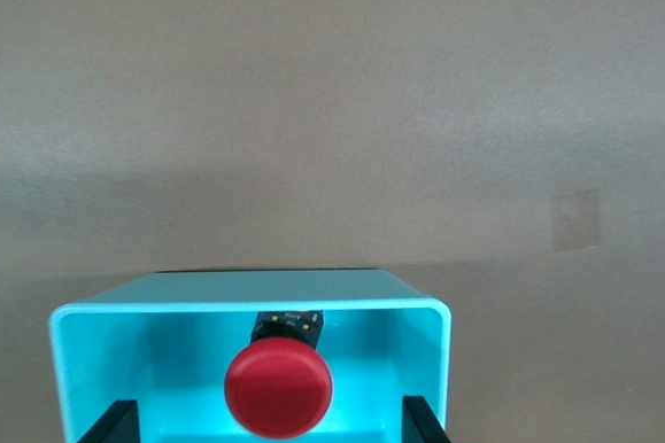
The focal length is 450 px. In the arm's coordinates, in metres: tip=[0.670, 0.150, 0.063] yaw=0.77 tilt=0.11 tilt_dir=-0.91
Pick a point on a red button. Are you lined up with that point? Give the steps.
Red button: pixel (279, 389)
Spot straight below the gripper: (273, 408)
Gap right in the picture: about 0.003 m
Gap up in the picture: about 0.015 m
Picture right, in the arm's axes = (cos(yaw), sin(yaw)) = (cos(0.77), sin(0.77)) = (0.718, 0.696)
Picture up, in the arm's axes = (-sin(yaw), cos(yaw)) = (-0.696, 0.718)
Move = gap right * picture right + gap up * picture up = 0.003 * (0.718, 0.696) + 0.015 * (-0.696, 0.718) = (-0.008, 0.013) m
Goal = tip + move = (0.670, 0.150) + (-0.008, 0.013) = (0.662, 0.163) m
Length of the move = sqrt((-0.008)^2 + 0.013^2) = 0.015 m
Lined up (within 0.02 m)? 0.015 < 0.02, so yes
